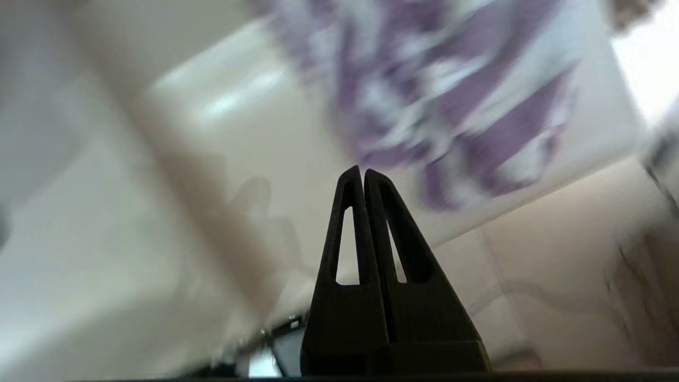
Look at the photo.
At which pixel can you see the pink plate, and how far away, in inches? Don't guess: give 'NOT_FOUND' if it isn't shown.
NOT_FOUND
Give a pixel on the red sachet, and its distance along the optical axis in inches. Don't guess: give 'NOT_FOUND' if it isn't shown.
NOT_FOUND
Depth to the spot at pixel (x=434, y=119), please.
~10.1 inches.
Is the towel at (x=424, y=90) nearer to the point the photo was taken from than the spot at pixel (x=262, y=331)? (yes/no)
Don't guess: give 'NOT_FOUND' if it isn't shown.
Yes.
